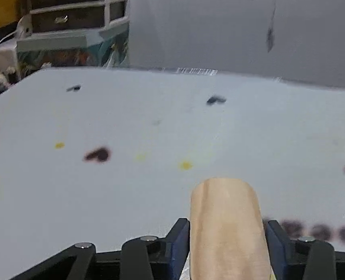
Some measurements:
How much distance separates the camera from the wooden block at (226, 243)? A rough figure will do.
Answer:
approx. 123 mm
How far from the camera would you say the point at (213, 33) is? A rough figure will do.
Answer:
approx. 1075 mm
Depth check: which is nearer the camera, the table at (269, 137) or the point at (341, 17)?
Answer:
the table at (269, 137)
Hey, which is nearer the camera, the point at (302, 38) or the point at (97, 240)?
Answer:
the point at (97, 240)
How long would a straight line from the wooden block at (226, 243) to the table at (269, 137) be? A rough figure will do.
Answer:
approx. 259 mm
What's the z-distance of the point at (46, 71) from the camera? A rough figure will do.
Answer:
approx. 623 mm
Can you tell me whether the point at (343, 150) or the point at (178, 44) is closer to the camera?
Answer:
the point at (343, 150)
